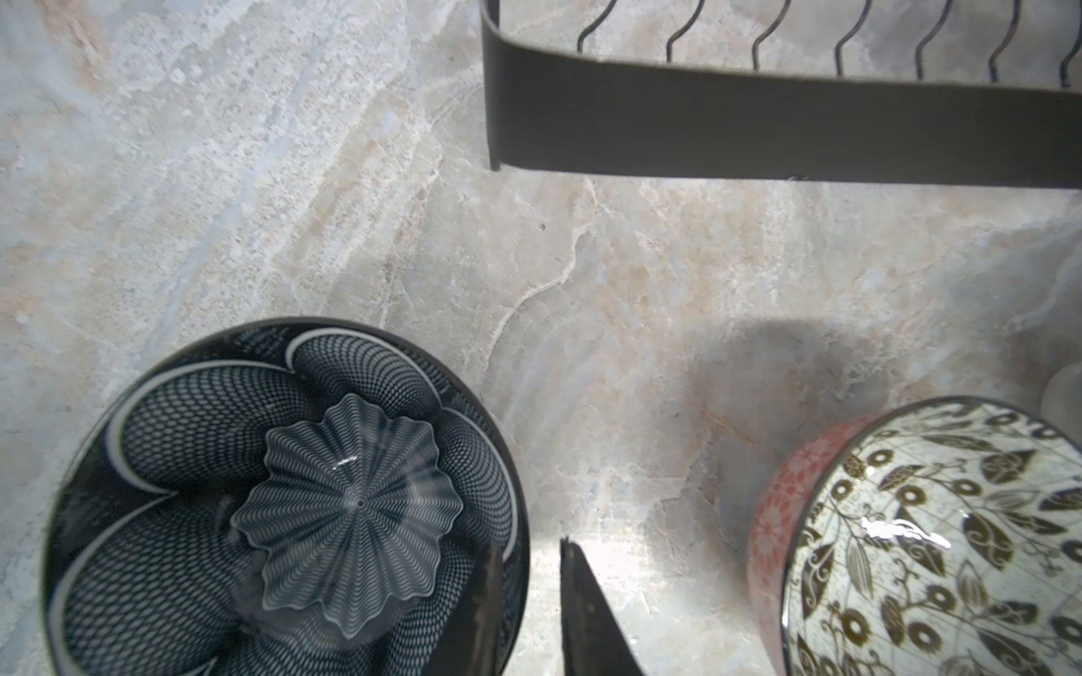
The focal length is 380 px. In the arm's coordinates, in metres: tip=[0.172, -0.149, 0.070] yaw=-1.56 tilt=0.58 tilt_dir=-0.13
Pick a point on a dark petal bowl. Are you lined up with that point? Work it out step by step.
Dark petal bowl: at (282, 503)
Where the gripper would land: (532, 550)
Gap right in the picture: about -0.083 m
Gap up in the picture: about 0.003 m
Picture right, in the arm's axes = (cos(yaw), sin(yaw)) = (cos(-1.56), sin(-1.56)) = (0.011, -1.000)
Picture up, in the arm's axes = (-sin(yaw), cos(yaw)) = (1.000, 0.011)
Move = gap right * picture right + gap up * picture up = -0.083 * (0.011, -1.000) + 0.003 * (1.000, 0.011) = (0.002, 0.083) m
Goal = tip + move = (0.172, -0.149) + (0.002, 0.083) = (0.174, -0.066) m
Distance to move = sqrt(0.002^2 + 0.083^2) = 0.083 m
Lined up (within 0.02 m)? 0.083 >= 0.02, so no
